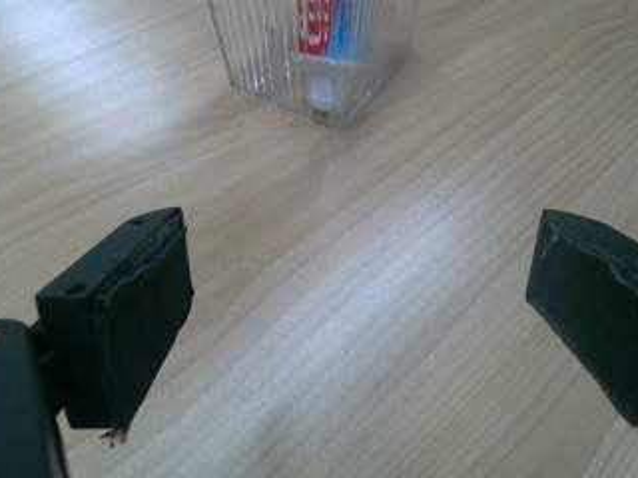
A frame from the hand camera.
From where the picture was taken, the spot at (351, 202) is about 21.8 centimeters away.
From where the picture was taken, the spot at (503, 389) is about 16.6 centimeters away.
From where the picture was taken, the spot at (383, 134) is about 24.4 centimeters away.
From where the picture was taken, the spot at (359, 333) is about 18.0 centimeters away.
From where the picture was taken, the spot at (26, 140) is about 24.2 centimeters away.
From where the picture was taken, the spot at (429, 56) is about 28.4 centimeters away.
